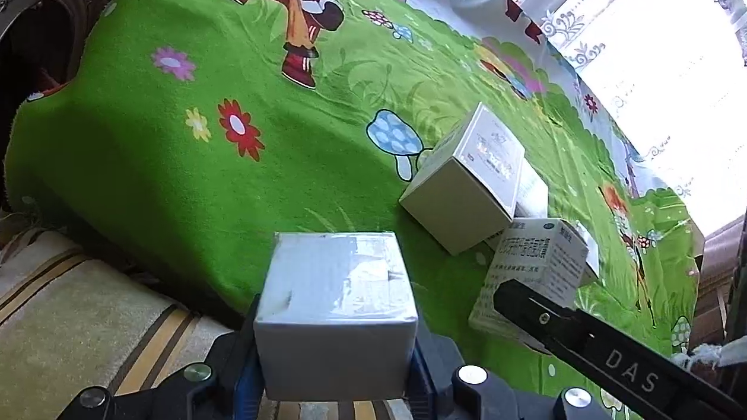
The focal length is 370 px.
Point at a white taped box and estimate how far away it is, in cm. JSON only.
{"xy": [335, 290], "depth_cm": 9.4}
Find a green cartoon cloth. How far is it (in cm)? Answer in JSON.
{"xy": [220, 130], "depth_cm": 17.7}
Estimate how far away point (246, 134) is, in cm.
19.6
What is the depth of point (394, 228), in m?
0.218
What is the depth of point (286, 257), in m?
0.109
